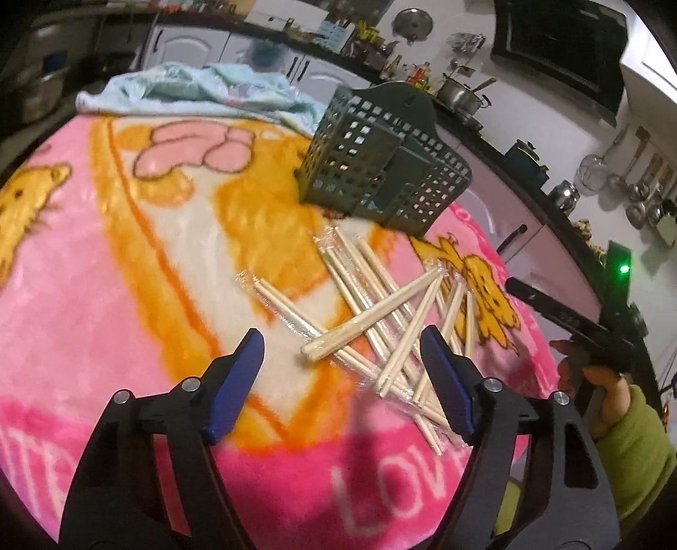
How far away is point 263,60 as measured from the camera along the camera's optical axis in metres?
0.910

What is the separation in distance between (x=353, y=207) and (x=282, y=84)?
32.1cm

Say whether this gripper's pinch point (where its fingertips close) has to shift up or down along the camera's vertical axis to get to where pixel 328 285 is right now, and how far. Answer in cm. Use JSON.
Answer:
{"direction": "up", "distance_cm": 2.2}

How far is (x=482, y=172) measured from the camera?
0.628 metres

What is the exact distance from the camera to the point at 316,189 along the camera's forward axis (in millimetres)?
255

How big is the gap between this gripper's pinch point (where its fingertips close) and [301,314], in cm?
4.6

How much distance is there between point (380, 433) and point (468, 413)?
9.5 cm

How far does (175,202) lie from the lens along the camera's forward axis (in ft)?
0.589

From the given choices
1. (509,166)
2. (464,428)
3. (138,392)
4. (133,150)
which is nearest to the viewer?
(464,428)

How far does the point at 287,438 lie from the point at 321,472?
0.088ft

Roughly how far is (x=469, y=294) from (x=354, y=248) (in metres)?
0.171

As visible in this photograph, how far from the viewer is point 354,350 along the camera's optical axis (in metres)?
0.165

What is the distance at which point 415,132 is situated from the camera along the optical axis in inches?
11.27

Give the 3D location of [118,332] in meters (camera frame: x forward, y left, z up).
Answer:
(0.101, 0.120, -0.034)

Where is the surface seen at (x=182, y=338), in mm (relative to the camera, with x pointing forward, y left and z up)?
(122, 86, -38)

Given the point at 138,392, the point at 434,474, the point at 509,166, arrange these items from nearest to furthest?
the point at 138,392 < the point at 434,474 < the point at 509,166

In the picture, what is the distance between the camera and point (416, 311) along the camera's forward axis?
0.724ft

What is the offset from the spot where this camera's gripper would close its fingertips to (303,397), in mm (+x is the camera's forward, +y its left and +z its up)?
(4, 20, -38)

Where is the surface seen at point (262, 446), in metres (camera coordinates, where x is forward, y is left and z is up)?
(0.105, 0.038, -0.089)

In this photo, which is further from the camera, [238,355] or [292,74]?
[292,74]

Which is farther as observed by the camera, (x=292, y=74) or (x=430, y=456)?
(x=292, y=74)

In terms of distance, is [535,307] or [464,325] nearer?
[535,307]

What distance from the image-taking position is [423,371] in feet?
0.599

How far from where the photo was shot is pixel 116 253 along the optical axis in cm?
12.6

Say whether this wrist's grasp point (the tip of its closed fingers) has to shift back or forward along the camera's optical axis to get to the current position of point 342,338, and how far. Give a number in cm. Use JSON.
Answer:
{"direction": "forward", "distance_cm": 2.7}

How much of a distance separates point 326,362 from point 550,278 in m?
0.567

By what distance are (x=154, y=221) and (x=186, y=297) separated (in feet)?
0.241
